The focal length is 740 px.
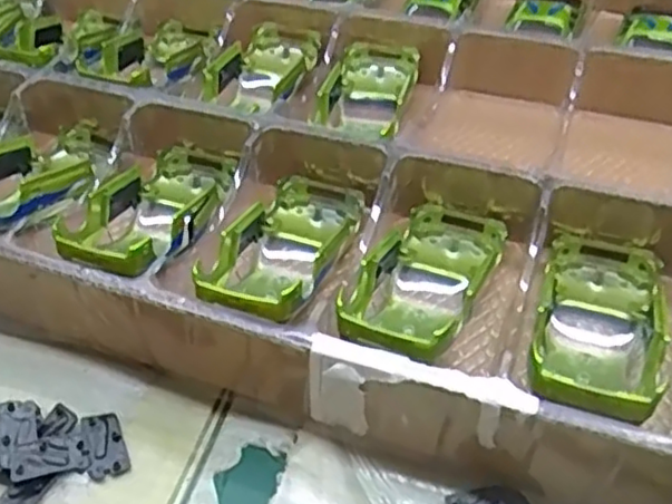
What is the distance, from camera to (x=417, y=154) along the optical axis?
41.3cm

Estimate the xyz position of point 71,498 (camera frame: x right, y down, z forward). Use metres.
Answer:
(-0.115, 0.107, 0.307)

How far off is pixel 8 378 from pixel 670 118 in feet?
1.441

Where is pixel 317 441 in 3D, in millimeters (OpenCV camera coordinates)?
(-10, 85, 332)

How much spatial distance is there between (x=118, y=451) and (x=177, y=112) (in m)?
0.219

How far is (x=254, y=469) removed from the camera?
325 mm

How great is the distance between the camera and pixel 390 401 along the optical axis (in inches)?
12.11

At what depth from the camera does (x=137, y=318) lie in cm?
33.8

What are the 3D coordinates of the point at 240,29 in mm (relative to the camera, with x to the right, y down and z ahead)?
(-74, -165, 554)

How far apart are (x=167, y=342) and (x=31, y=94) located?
228 mm

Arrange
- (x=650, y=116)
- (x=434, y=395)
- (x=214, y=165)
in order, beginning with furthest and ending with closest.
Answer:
(x=650, y=116)
(x=214, y=165)
(x=434, y=395)

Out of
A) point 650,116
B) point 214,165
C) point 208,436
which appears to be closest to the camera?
point 208,436

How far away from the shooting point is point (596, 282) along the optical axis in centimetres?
40.5

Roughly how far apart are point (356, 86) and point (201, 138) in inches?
4.86

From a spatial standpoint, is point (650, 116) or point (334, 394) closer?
point (334, 394)

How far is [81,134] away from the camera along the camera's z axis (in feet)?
1.567

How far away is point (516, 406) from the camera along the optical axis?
291 millimetres

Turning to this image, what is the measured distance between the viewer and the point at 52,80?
46.5 cm

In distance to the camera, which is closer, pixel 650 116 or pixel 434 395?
pixel 434 395

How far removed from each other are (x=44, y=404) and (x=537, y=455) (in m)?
0.221

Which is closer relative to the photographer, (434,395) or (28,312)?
(434,395)

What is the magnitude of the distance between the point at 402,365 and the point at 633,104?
12.05 inches

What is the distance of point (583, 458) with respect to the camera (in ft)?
0.967
